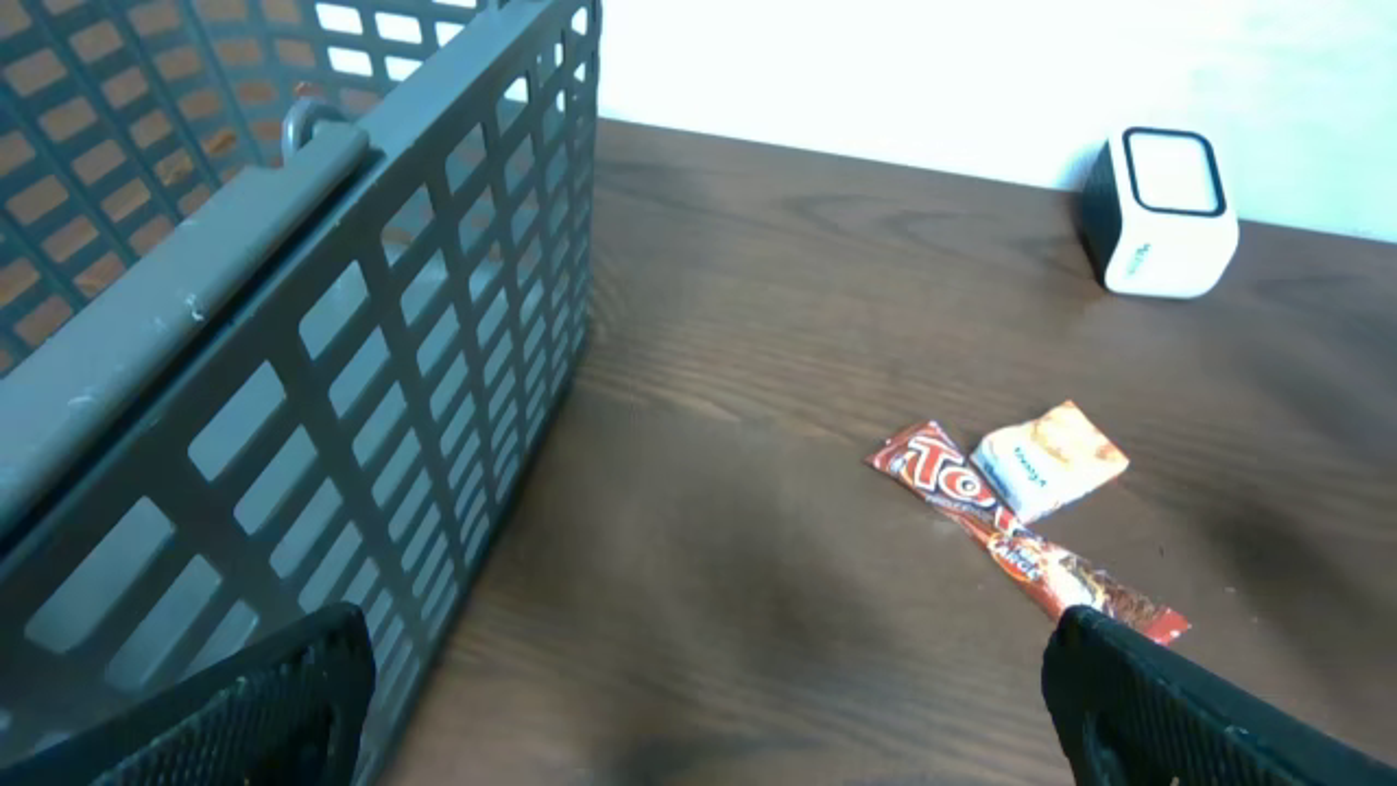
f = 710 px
Input: Quick one: depth of the packet at pixel 1044,459?
1) 0.829 m
2) 0.580 m
3) 0.405 m
4) 0.283 m
Output: 3
Input: I'm wondering whether the packet at pixel 1044,459 is less wide than 0.072 m.
1) No
2) Yes
Output: 2
